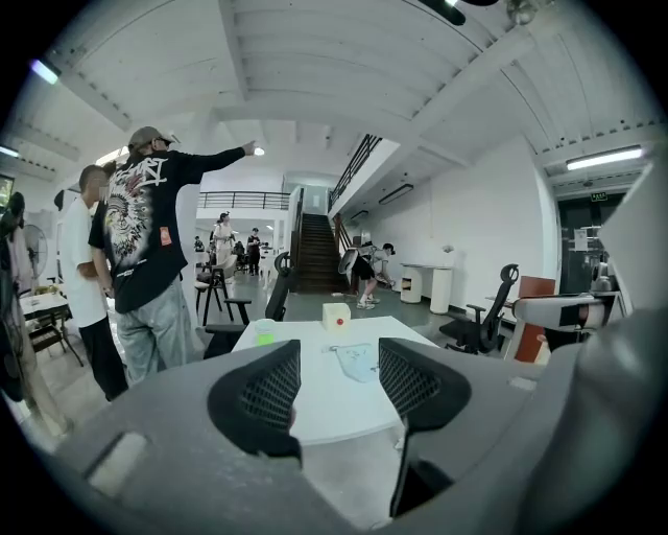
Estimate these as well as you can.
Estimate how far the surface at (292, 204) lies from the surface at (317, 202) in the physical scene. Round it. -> 1.9 meters.
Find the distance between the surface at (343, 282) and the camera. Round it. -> 3.8 meters.
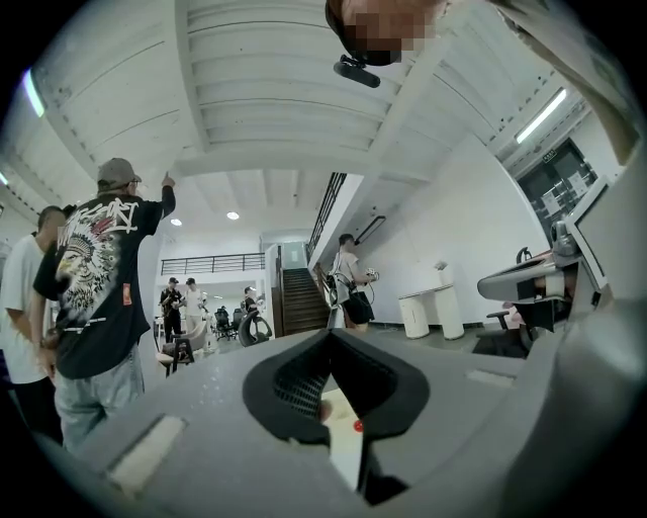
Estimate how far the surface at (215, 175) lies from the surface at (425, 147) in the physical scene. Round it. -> 4.1 meters.
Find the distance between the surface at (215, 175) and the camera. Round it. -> 2.8 meters.
